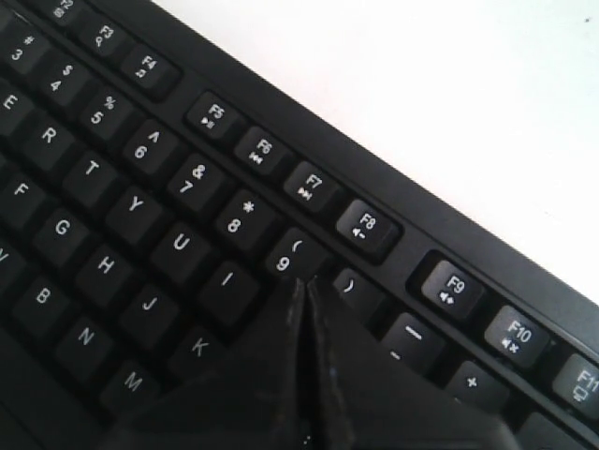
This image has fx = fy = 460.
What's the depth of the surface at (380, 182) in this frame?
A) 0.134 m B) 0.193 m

A

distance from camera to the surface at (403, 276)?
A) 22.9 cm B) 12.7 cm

B

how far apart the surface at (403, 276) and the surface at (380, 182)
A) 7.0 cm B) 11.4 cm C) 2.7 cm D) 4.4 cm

C

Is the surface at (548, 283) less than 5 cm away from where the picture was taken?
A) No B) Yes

A

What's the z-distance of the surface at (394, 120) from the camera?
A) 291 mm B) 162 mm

B

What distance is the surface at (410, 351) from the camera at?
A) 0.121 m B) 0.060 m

A

